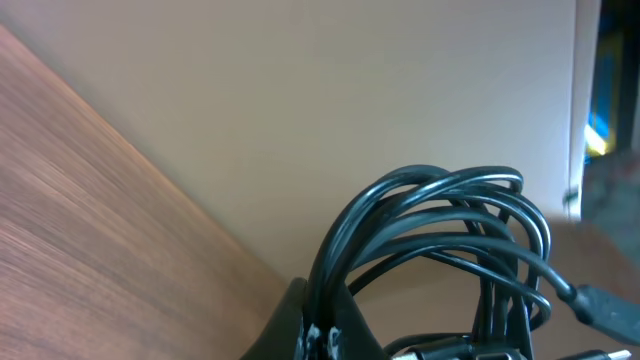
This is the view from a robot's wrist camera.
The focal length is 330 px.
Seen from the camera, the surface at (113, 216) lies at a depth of 47 cm.
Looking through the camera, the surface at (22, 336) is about 32 cm away.
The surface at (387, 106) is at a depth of 57 cm.
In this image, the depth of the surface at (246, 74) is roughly 52 cm.
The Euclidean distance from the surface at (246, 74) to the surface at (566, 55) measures 54 cm.
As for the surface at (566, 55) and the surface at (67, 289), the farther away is the surface at (566, 55).
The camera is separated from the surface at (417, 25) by 49 cm.
